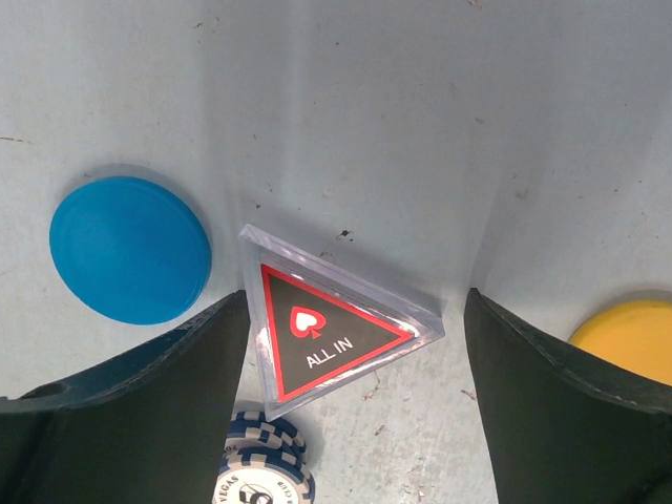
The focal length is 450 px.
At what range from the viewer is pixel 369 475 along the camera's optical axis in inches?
7.21

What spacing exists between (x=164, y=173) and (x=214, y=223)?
21mm

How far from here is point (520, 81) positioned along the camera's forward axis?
121 millimetres

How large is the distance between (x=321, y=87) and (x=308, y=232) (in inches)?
1.71

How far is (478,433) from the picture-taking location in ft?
0.56

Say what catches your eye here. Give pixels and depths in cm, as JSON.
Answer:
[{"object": "red triangle", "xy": [331, 331], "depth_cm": 15.2}]

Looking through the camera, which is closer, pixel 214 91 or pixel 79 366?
pixel 214 91

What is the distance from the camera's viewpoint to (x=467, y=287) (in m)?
0.15

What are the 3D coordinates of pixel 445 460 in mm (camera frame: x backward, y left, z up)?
(-177, -44, -83)

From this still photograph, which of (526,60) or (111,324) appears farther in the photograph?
(111,324)

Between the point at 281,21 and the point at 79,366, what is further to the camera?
the point at 79,366

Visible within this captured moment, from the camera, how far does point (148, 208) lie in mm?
142

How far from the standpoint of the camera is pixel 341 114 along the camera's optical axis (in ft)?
0.42

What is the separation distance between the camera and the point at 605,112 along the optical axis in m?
0.12

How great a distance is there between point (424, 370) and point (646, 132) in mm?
102

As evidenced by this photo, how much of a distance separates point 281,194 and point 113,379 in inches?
2.91

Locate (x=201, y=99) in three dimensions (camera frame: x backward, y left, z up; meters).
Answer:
(-0.130, 0.038, 0.043)

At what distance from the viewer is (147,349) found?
99 millimetres
